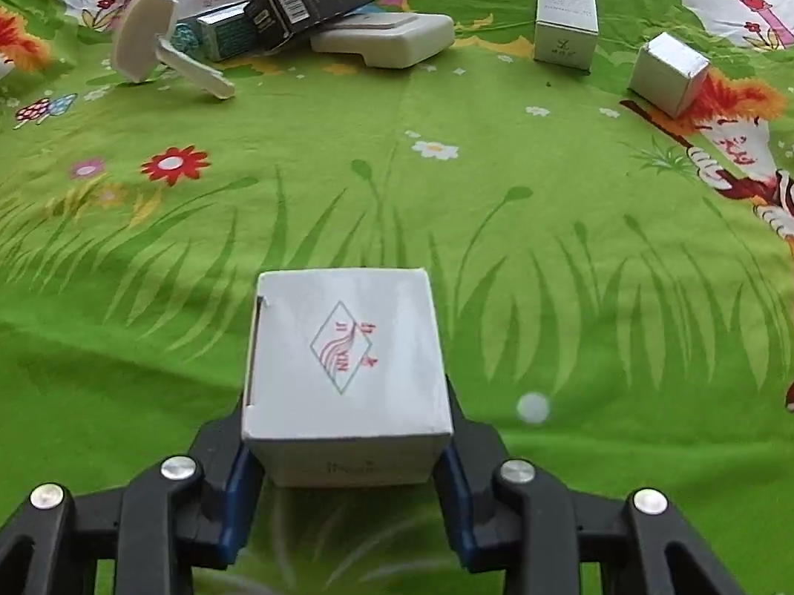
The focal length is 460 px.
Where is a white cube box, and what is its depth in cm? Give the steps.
Location: (345, 383)
Edges: (245, 377), (444, 377)
Size in the image = 444 - 245 = 199 px
Physical size ≈ 4.1 cm
Distance from the camera = focal length × physical size / size in the image = 460 × 4.1 / 199 = 9.5 cm
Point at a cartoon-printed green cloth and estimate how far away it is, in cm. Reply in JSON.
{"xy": [696, 306], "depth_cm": 13.9}
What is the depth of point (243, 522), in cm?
7.7
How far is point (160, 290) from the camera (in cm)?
16.0
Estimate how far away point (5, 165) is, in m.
0.241
